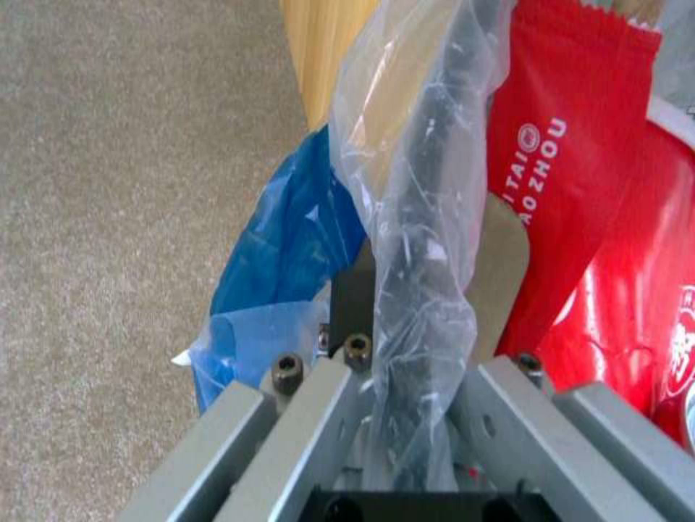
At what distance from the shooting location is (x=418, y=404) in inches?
3.59

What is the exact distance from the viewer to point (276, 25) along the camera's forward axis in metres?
0.582

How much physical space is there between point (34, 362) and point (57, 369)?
0.024 meters

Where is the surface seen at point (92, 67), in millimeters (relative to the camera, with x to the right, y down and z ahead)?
(-360, -207, 495)

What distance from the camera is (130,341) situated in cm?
40.0

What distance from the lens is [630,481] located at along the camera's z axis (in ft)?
0.226

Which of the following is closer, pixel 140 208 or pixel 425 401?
pixel 425 401

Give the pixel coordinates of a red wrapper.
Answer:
(573,182)

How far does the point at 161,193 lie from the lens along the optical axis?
1.507 feet

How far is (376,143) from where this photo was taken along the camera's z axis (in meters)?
0.124

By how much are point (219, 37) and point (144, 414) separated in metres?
0.425

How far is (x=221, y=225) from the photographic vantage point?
46.2cm

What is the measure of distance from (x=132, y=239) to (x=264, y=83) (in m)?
0.256

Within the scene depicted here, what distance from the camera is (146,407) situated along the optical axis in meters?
0.383

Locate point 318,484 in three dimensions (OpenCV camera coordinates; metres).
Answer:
(-0.006, 0.035, 0.074)

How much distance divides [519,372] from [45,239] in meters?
0.518

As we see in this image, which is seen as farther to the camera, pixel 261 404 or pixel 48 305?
pixel 48 305

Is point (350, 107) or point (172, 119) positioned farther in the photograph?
point (172, 119)
